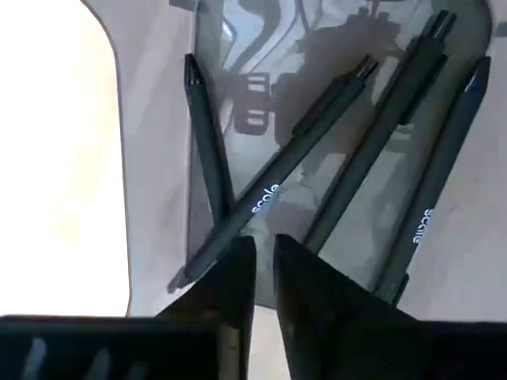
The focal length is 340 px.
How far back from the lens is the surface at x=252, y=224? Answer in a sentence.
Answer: In this image, the depth of the surface at x=252, y=224 is roughly 19.1cm.
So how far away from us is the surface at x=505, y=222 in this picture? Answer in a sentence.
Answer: From the viewpoint of this photo, the surface at x=505, y=222 is 16.5cm away.
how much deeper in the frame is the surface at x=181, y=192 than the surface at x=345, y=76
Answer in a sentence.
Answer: The range offset of the surface at x=181, y=192 beyond the surface at x=345, y=76 is 3.8cm.
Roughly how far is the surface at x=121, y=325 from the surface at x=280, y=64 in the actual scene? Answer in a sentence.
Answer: The direct distance between the surface at x=121, y=325 and the surface at x=280, y=64 works out to 14.3cm.
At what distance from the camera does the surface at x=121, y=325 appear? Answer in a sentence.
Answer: Along the camera's viewing axis, the surface at x=121, y=325 is 3.4cm out.
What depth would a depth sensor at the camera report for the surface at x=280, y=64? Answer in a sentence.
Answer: The range from the camera to the surface at x=280, y=64 is 15.5cm.
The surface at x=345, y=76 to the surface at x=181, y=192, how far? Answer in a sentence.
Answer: The segment joining the surface at x=345, y=76 and the surface at x=181, y=192 has a length of 10.3cm.
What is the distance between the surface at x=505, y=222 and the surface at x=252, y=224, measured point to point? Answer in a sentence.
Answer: In the real scene, the surface at x=505, y=222 and the surface at x=252, y=224 are separated by 12.1cm, point to point.
